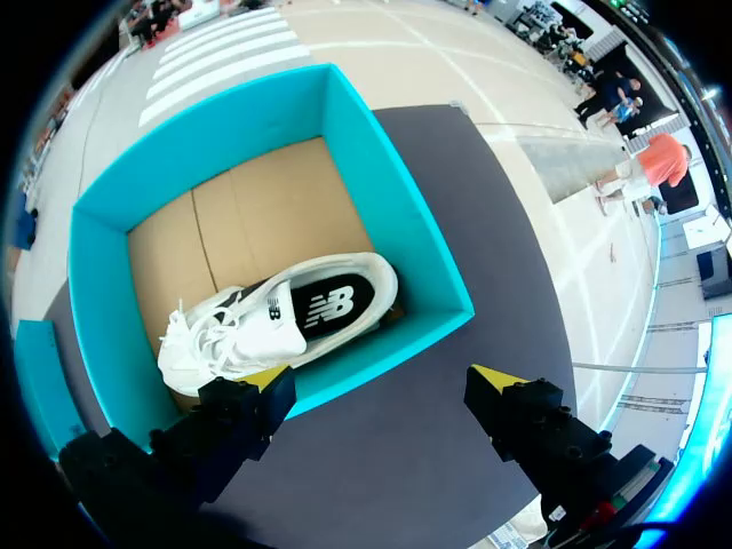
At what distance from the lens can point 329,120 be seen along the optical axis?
25.2cm

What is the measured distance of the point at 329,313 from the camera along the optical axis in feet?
0.789

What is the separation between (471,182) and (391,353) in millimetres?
338

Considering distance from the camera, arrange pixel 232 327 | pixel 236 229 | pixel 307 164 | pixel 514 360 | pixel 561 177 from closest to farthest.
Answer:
pixel 232 327, pixel 236 229, pixel 307 164, pixel 514 360, pixel 561 177

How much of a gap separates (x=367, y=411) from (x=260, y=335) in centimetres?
18.7

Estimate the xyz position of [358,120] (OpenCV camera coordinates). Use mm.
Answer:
(-23, -155, 195)

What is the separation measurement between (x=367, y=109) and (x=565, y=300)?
188.3cm

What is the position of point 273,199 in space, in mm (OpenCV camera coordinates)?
(-141, -107, 280)

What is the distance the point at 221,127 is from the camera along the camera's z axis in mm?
186

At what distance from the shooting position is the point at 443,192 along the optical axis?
35.3cm

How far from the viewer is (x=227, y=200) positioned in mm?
262

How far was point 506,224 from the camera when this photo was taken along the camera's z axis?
0.380 metres

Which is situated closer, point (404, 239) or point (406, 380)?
point (404, 239)

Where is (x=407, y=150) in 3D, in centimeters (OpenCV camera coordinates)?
(4.2, -21.2, 34.8)

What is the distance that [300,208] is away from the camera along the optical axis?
28.8cm

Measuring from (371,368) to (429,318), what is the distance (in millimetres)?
81

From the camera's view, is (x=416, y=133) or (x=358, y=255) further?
(x=416, y=133)

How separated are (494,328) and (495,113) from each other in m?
2.063

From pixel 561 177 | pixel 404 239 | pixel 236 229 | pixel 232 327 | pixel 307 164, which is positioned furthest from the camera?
pixel 561 177

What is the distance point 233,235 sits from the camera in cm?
26.2

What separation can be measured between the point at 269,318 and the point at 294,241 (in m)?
0.138

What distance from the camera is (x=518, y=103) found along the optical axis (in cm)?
167.7

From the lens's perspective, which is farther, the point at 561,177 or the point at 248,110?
the point at 561,177
